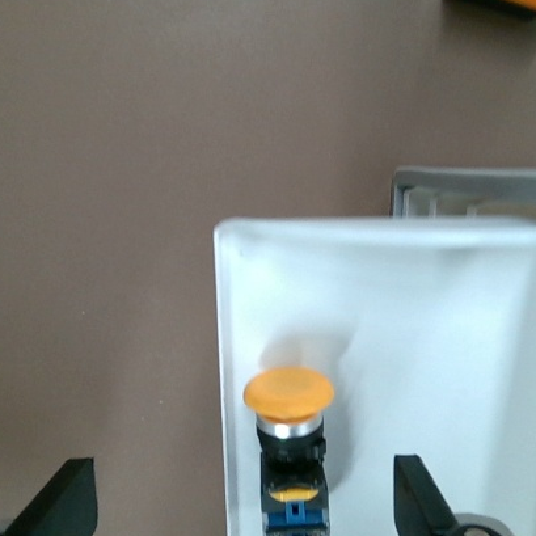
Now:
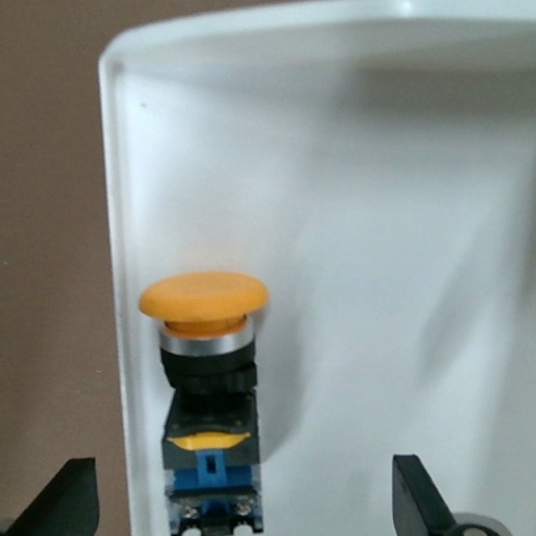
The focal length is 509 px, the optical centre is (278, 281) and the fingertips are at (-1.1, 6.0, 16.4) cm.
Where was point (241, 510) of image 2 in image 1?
out of view
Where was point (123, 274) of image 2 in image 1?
[229, 370]
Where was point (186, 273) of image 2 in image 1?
[274, 369]
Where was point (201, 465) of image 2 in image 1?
[288, 510]
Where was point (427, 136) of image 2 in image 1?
[444, 274]
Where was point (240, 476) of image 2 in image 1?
[315, 516]
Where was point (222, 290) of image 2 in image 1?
[302, 390]
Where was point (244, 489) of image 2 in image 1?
[317, 525]
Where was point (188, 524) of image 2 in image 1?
out of view
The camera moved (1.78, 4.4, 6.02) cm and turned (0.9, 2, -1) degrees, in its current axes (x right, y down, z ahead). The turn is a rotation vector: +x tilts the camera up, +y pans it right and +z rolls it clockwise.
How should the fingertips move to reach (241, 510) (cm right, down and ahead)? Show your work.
Match in image 1: out of view, so can't triangulate
Estimated depth ~ 15.1 cm
Right of the camera = (x - centre x) * depth / focal length = (241 - 278) * 15.1 / 509 = -1.1 cm
Down from the camera = (y - centre y) * depth / focal length = (510 - 281) * 15.1 / 509 = 6.8 cm
From the fingertips = (right, down, depth) - fingertips = (-1.1, 6.8, 15.1) - (-1.1, 6.0, 16.4) = (0.0, 0.8, -1.3) cm
Between the fingers? yes
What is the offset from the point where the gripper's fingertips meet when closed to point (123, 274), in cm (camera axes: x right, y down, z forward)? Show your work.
Match in image 1: (229, 370)
Lens distortion: small
Corrected for the turn = (229, 370) rotated by (-0.9, -2, 1) degrees = (209, 378)
Parallax in y = 378 - 274 = 104 px
Pixels from centre = 378 - 281 = 97 px
Depth = (focal length * move down - pixels from centre * move ahead) / parallax = (509 * 4.4 - 97 * 6.02) / 104 = (2239.6 - 583.94) / 104 = 1655.66 / 104 = 15.9 cm
Right of the camera = (x - centre x) * depth / focal length = (123 - 278) * 15.9 / 509 = -4.8 cm
Down from the camera = (y - centre y) * depth / focal length = (274 - 281) * 15.9 / 509 = -0.2 cm
From the fingertips = (right, down, depth) - fingertips = (-4.8, -0.2, 15.9) - (-1.1, 6.0, 16.4) = (-3.7, -6.2, -0.5) cm
Between the fingers? no
